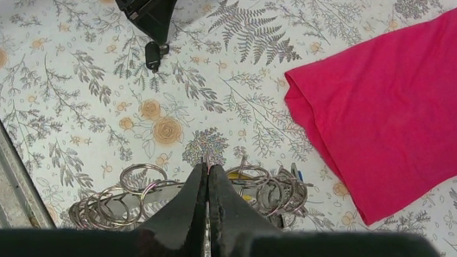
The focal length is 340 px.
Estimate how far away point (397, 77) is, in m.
0.468
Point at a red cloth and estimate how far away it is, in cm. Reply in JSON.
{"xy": [390, 110], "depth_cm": 44.8}
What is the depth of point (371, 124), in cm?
44.1
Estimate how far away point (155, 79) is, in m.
0.489
